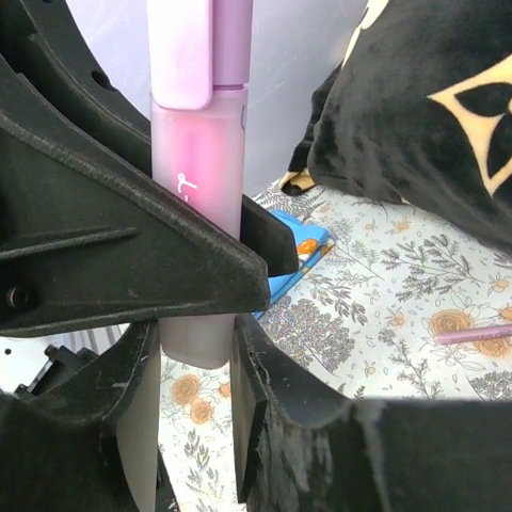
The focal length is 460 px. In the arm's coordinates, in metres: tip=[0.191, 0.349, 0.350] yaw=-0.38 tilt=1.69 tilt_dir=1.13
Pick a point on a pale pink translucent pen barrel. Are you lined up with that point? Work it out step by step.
Pale pink translucent pen barrel: at (197, 160)
Spot straight below the gripper: (198, 317)
Gap right in the image ≈ 0.026 m
Gap up in the image ≈ -0.003 m
Image right, in the arm's axes = (cos(yaw), sin(yaw)) = (cos(-0.38), sin(-0.38)) = (0.929, -0.371)
Image up, in the arm's axes = (-sin(yaw), cos(yaw)) = (0.371, 0.929)
Move = gap right × image right + gap up × image up = 0.026 × (0.929, -0.371) + (-0.003) × (0.371, 0.929) = (0.023, -0.012) m
Target = tip + move = (0.191, 0.349) + (0.023, -0.012) = (0.214, 0.337) m
Length of the move = √(0.023² + (-0.012)²) = 0.026 m
Lined up (within 0.02 m)? 0.026 ≥ 0.02, so no
